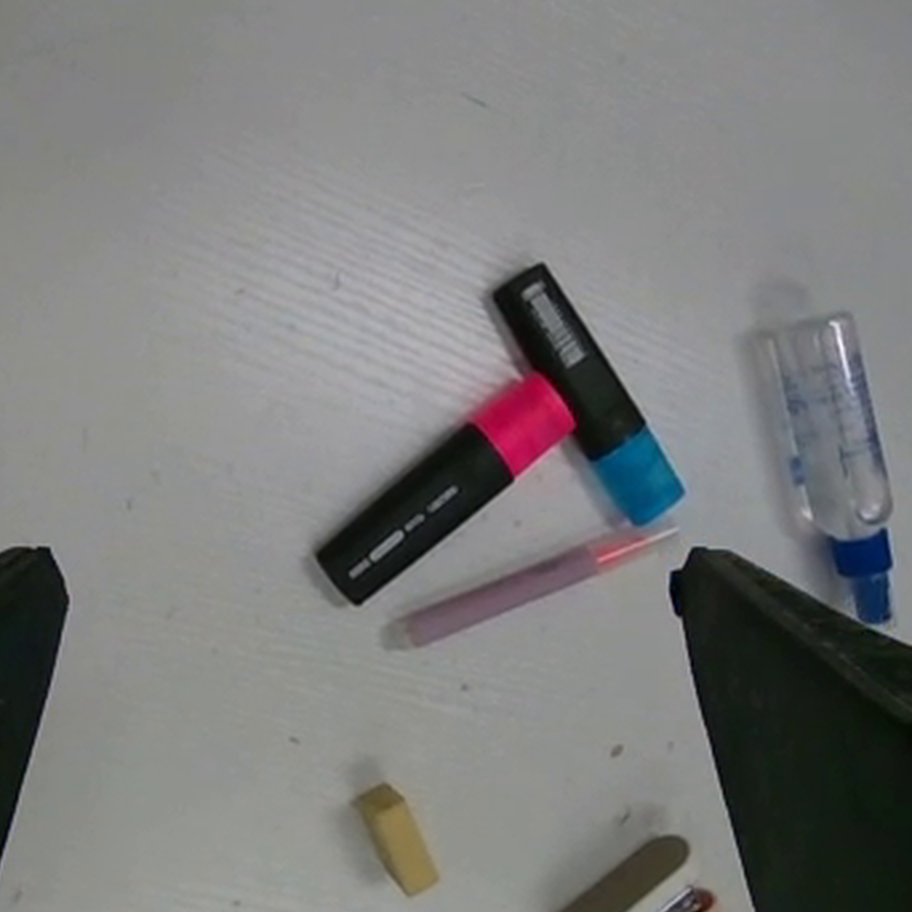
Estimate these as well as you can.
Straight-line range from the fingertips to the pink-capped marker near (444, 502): 0.216 m.
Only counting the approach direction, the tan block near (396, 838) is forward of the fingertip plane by 0.040 m.
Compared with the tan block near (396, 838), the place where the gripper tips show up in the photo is higher.
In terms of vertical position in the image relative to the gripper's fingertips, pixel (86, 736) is further down.
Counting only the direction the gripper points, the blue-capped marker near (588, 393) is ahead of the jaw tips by 0.179 m.
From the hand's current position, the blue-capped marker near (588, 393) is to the right.
